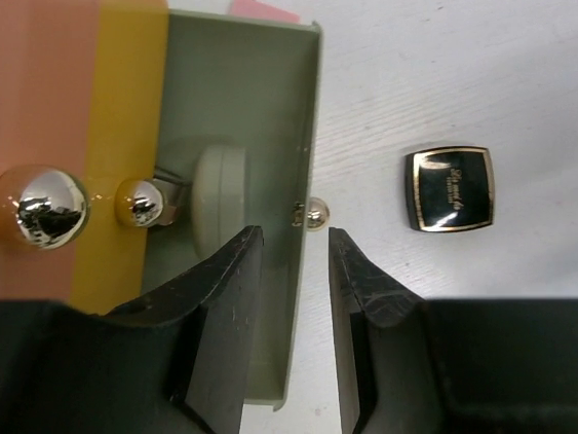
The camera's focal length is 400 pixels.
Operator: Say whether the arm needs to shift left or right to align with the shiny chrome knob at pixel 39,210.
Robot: Should be left.
